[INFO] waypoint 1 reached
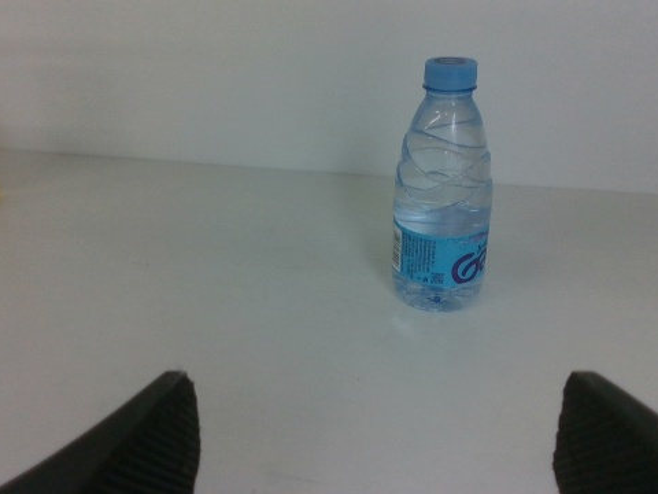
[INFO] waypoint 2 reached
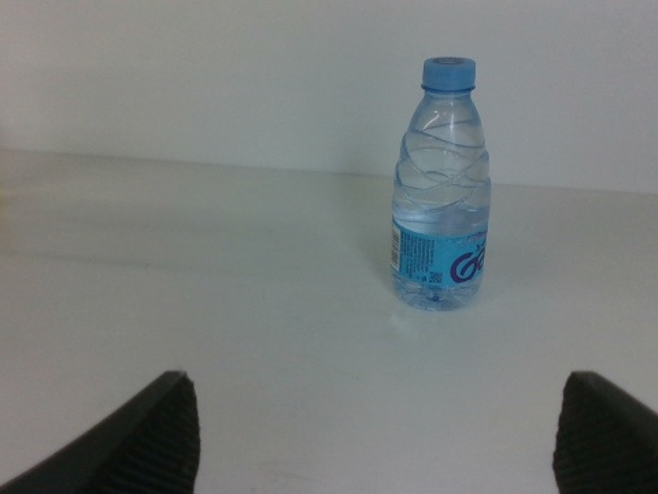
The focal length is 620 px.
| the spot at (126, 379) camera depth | 0.376 meters. |
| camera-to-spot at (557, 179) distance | 0.610 meters. |
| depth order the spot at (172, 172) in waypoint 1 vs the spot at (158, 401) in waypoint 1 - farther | The spot at (172, 172) in waypoint 1. |
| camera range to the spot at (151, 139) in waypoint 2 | 0.686 meters. |
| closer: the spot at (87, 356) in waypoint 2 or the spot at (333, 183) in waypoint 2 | The spot at (87, 356) in waypoint 2. |
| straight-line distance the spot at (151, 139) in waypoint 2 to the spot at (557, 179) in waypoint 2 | 0.430 meters. |
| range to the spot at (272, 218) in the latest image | 0.565 meters. |
